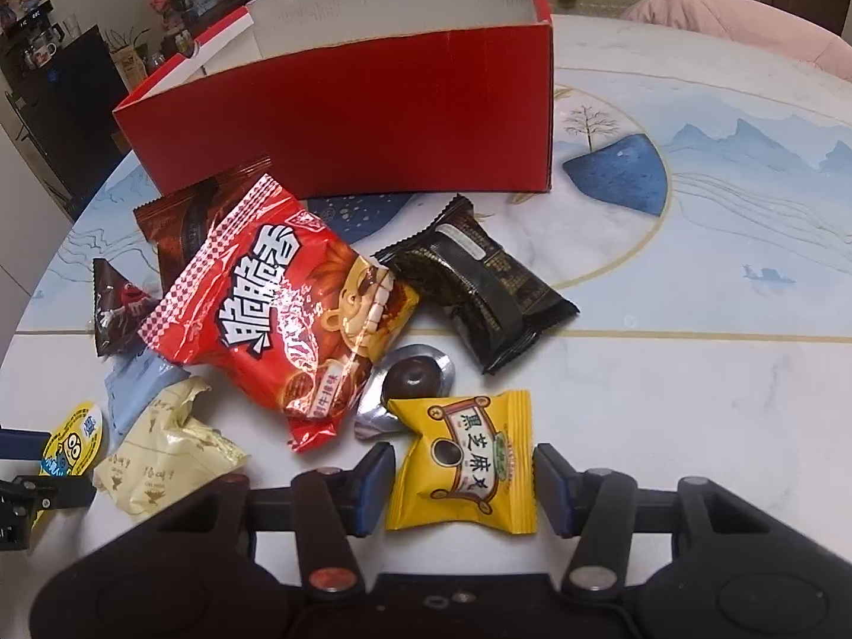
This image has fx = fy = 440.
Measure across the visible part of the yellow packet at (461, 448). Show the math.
True span ~ 4.3 cm
Endpoints: (461, 398), (461, 520)
Span in pixels = 520 - 398 = 122 px
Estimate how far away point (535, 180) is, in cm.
24.2
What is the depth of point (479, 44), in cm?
16.6
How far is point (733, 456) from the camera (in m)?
0.163
